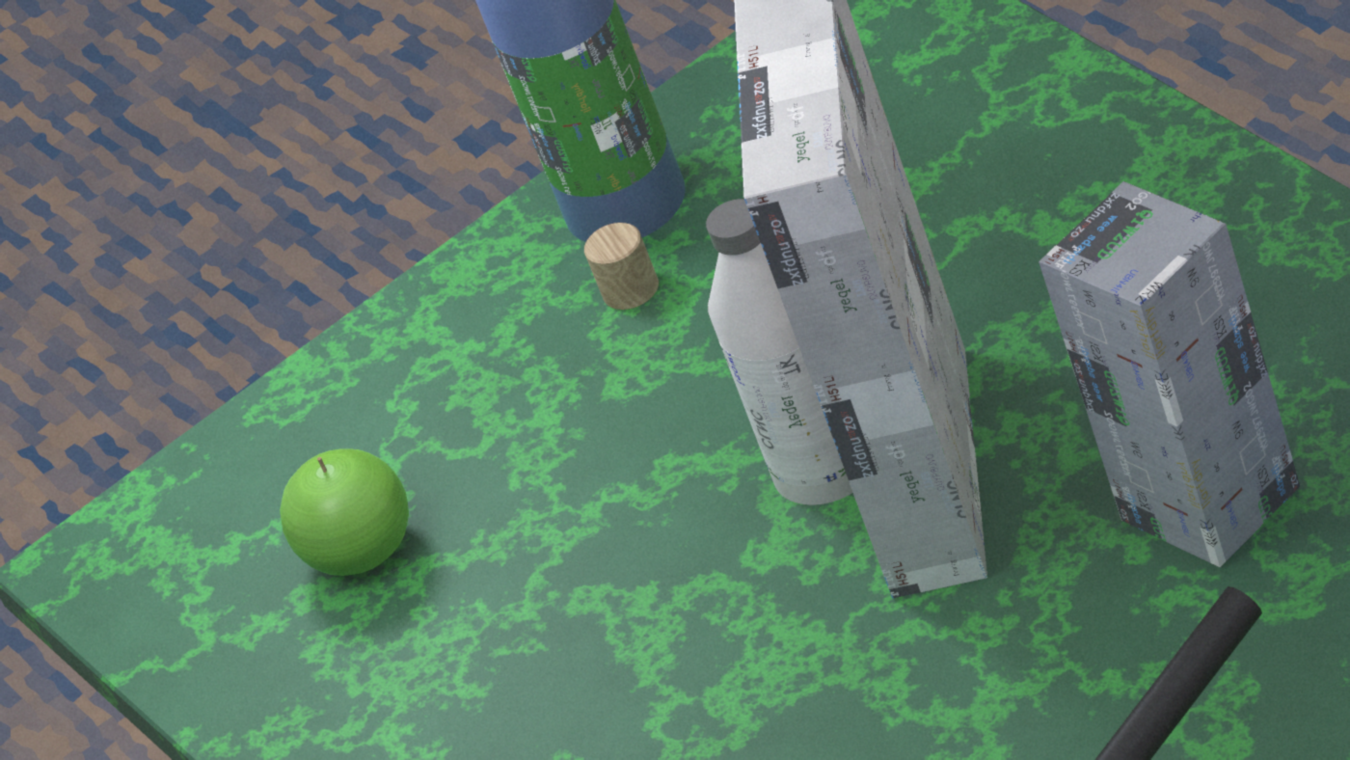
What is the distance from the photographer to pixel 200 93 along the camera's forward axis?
15.307ft

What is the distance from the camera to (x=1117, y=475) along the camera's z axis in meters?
2.607

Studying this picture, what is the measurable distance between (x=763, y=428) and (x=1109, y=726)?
0.279 metres

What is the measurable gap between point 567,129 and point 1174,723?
2.139ft

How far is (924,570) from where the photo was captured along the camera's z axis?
263.2 centimetres

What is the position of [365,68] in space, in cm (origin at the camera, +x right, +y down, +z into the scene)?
(-29.2, -29.4, 461.8)

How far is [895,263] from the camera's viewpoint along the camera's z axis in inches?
100.53

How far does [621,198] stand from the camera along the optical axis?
9.527 feet

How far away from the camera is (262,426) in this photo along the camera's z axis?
2900 mm

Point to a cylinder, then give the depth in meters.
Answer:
(621,265), 2.858 meters

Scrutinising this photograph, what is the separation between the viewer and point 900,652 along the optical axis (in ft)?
8.583

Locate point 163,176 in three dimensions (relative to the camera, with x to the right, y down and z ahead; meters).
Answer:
(-0.480, -0.191, 4.588)

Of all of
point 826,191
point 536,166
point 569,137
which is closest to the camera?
point 826,191

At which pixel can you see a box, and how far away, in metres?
(1171, 371), 2.503 metres

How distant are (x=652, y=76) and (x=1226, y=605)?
214.1 cm

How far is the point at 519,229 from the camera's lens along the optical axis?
2965 millimetres

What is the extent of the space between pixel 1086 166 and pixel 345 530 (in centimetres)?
48.8

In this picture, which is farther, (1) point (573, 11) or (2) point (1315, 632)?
(1) point (573, 11)

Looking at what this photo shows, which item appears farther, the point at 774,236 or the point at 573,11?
the point at 573,11
